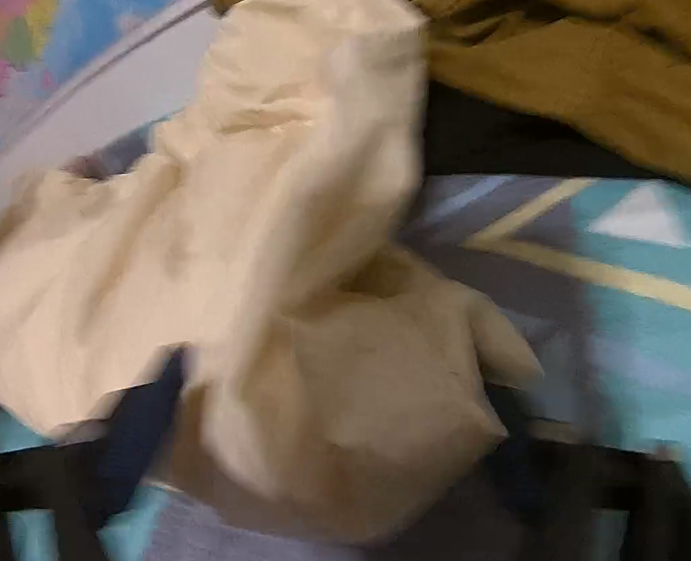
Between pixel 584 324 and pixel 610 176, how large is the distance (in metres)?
0.076

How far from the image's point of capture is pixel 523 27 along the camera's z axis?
0.152 m

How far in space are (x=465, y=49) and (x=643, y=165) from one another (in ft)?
0.326

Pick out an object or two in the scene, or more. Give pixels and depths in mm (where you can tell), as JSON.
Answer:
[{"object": "olive garment", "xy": [614, 45], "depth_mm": 125}, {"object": "cream garment", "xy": [245, 228]}]

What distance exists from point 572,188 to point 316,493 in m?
0.162

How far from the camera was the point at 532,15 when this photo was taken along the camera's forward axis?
0.480ft

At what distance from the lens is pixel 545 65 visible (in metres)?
0.146

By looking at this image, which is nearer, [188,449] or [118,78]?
[188,449]

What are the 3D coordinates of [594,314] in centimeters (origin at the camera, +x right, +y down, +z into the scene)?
(9.1, 1.4, 13.0)

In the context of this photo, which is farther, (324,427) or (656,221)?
(656,221)

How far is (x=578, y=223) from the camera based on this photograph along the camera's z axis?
155 millimetres

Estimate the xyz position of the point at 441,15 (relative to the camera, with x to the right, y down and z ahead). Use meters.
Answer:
(0.050, -0.128, 0.167)

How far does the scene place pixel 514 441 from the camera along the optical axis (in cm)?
7.1

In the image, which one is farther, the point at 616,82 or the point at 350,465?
the point at 616,82

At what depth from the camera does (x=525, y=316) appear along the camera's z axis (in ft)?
0.471

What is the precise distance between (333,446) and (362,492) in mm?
16

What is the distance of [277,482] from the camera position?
0.278ft

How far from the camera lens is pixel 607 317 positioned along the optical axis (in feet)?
0.417
